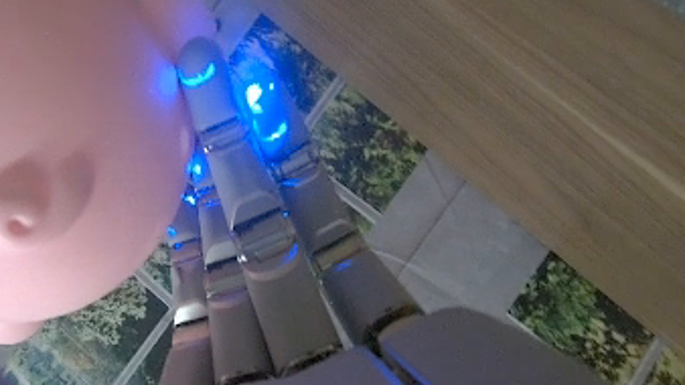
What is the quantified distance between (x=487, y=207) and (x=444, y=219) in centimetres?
4.2

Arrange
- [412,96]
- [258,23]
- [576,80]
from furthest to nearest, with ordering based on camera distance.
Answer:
1. [258,23]
2. [412,96]
3. [576,80]

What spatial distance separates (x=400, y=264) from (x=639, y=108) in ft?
0.73

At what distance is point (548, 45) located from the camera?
32.9cm

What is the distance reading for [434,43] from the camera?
0.40 meters

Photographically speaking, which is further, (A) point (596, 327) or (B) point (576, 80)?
(A) point (596, 327)

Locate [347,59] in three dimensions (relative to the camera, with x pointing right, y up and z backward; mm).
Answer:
(-1, 119, -496)

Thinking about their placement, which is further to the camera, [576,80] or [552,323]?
[552,323]

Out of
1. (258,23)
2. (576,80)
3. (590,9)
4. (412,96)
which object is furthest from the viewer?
(258,23)

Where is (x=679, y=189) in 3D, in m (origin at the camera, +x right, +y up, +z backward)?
(0.199, -0.003, -0.344)

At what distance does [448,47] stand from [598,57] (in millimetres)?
104

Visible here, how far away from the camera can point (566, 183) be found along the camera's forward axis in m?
0.41

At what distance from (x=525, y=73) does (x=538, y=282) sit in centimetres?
21.6

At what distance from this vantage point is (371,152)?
0.51 metres

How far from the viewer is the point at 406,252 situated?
19.22 inches

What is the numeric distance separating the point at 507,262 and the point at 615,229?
10.0 centimetres

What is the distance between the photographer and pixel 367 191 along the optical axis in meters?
0.50

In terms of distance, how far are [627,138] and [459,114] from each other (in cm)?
12.7

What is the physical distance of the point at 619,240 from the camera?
1.377 ft

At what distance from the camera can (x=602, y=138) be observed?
0.35 metres

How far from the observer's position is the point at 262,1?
0.53m

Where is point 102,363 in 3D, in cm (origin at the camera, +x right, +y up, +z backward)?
(-25.5, -16.7, -42.6)

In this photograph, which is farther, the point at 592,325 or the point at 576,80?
the point at 592,325
